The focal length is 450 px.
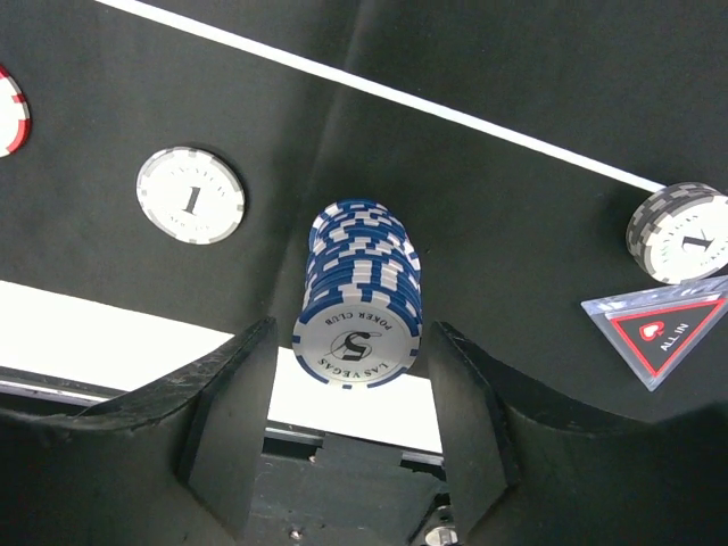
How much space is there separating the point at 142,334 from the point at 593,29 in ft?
0.757

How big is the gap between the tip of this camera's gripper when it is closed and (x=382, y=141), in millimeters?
72

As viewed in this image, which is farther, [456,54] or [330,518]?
[330,518]

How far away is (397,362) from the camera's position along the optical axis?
0.469ft

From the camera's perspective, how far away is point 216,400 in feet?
0.281

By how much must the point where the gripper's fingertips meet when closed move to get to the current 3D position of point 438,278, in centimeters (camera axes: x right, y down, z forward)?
(3.8, -1.6, 5.6)

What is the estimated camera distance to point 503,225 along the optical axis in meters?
0.191

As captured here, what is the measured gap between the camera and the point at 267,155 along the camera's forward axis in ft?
0.568

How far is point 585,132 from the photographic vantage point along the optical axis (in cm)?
17.1

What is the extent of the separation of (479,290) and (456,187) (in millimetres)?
54

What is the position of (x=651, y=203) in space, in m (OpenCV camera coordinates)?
(0.119, -0.028, 0.182)

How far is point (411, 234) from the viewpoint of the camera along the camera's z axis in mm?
193

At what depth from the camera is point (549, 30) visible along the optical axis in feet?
0.497

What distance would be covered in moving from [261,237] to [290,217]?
0.053ft

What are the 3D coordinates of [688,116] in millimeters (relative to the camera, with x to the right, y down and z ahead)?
(124, -59, 168)

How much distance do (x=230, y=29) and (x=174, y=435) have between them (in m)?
0.135

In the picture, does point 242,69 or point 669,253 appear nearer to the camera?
point 242,69

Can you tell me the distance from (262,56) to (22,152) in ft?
0.334

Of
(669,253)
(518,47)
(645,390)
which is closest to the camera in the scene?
(518,47)

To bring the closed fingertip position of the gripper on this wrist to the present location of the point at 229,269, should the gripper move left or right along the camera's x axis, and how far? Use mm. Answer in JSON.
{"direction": "left", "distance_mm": 56}

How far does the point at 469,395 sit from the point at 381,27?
0.123 m

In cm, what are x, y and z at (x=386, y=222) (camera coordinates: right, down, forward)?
(0.9, -1.8, 16.8)

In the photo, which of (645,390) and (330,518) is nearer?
(645,390)

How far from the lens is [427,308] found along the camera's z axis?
215 mm

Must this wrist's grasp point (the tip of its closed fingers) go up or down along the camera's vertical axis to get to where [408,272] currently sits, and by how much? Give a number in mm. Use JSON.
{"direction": "up", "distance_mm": 18}

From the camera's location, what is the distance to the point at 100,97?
6.30 inches

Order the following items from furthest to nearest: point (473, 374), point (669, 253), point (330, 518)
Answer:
point (330, 518), point (669, 253), point (473, 374)
